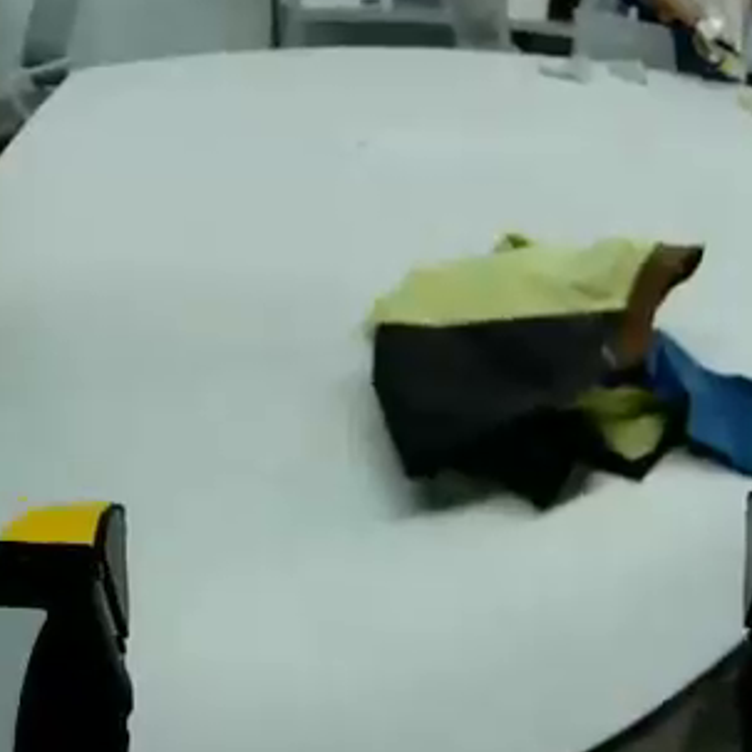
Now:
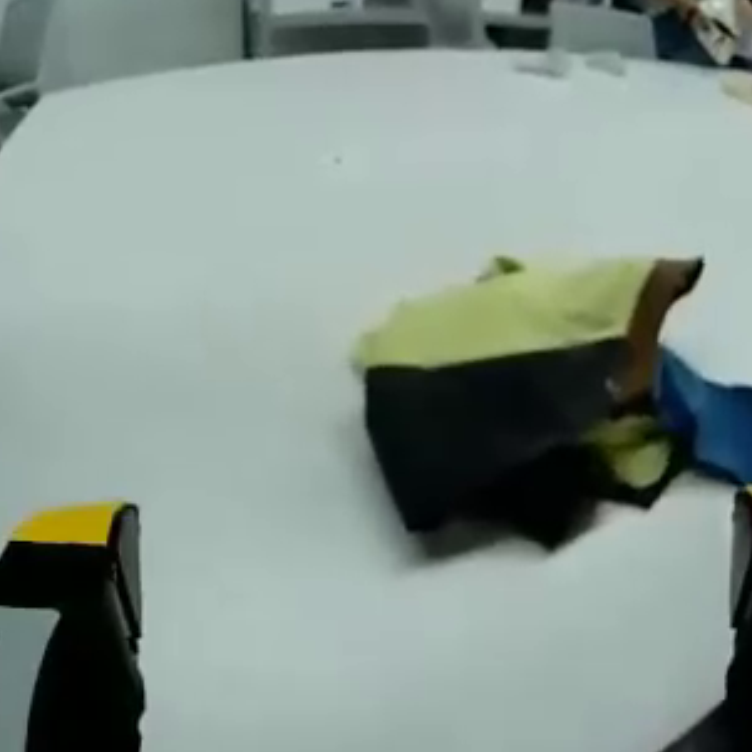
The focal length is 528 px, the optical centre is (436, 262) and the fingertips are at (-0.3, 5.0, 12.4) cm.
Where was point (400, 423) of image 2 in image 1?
[406, 375]
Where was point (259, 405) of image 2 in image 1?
[270, 363]
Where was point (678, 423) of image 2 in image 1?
[672, 399]
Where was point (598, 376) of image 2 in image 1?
[595, 343]
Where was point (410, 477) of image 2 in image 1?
[411, 425]
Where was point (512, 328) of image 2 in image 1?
[518, 294]
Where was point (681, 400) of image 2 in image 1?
[676, 379]
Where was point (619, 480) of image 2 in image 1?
[611, 449]
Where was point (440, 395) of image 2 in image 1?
[446, 350]
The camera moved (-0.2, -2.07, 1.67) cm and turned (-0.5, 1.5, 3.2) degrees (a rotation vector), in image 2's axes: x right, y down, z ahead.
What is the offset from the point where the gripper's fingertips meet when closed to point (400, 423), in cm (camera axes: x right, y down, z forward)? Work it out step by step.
In image 1: (406, 375)
Lens distortion: small
Corrected for the turn = (406, 375) rotated by (0.5, -1.5, -3.2) degrees = (398, 372)
Parallax in y = 372 - 423 = -51 px
Pixels from centre = 372 - 262 = 110 px
Depth = (focal length × move down - pixels from centre × move ahead) / parallax = (528 × (-2.07) - 110 × 1.67) / (-51) = (-1092.96 - 183.7) / (-51) = -1276.66 / (-51) = 25.0 cm
Right of the camera ≈ -1.7 cm
Down from the camera ≈ 7.8 cm
From the fingertips = (right, down, depth) - fingertips = (-1.7, 7.8, 25.0) - (-0.3, 5.0, 12.4) = (-1.4, 2.8, 12.6) cm
Between the fingers? no
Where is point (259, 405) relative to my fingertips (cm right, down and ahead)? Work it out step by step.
In image 1: (270, 363)
Lens distortion: too large to triangulate
Depth by eye ≈ 28.9 cm
Right of the camera ≈ -10.4 cm
Down from the camera ≈ 8.4 cm
From the fingertips = (right, down, depth) - fingertips = (-10.4, 8.4, 28.9) - (-0.3, 5.0, 12.4) = (-10.1, 3.4, 16.5) cm
Between the fingers? no
